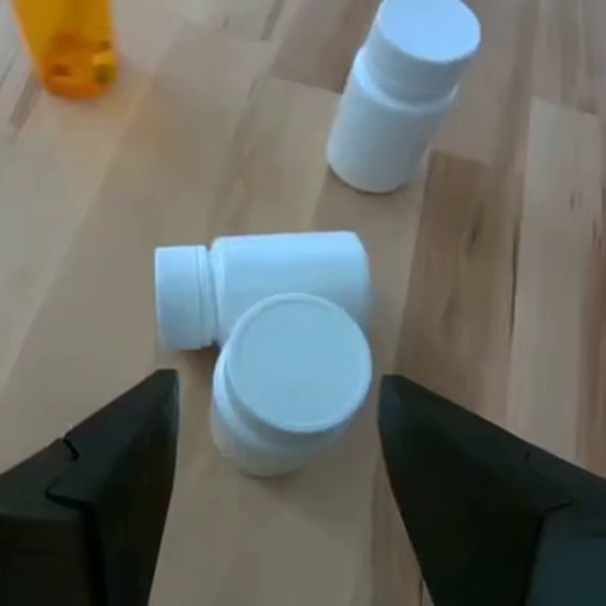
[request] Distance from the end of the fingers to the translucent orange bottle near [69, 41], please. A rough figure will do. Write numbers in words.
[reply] one hundred ninety-one millimetres
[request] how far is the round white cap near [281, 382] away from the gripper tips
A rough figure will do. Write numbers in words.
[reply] eighteen millimetres
